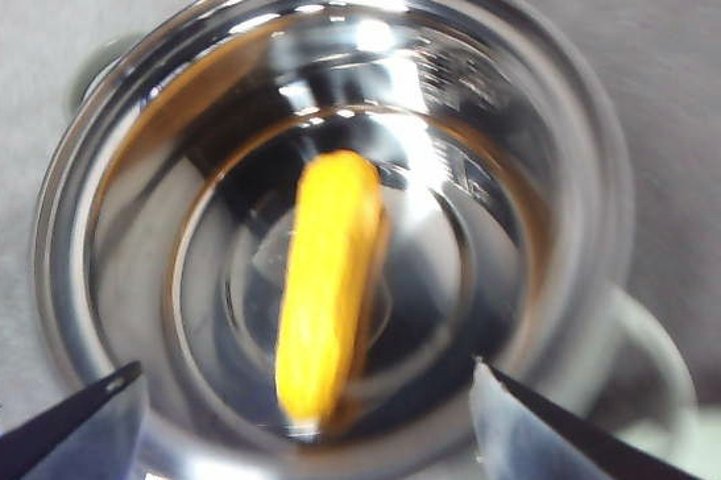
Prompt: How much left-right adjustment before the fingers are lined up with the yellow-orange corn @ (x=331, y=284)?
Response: right by 1.0 centimeters

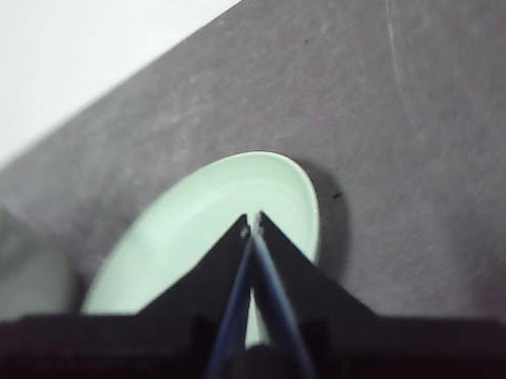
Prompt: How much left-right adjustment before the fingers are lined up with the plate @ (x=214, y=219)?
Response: left by 3.0 centimeters

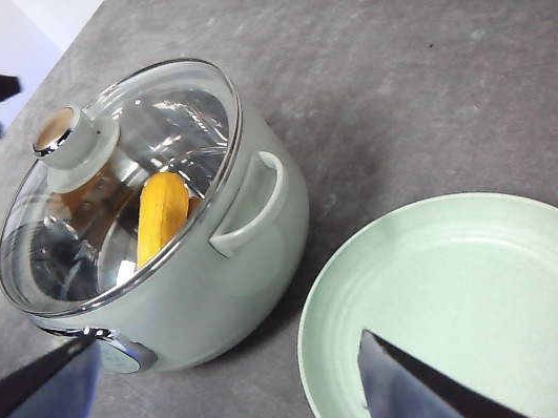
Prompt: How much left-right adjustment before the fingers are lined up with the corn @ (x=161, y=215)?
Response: left by 5.7 centimeters

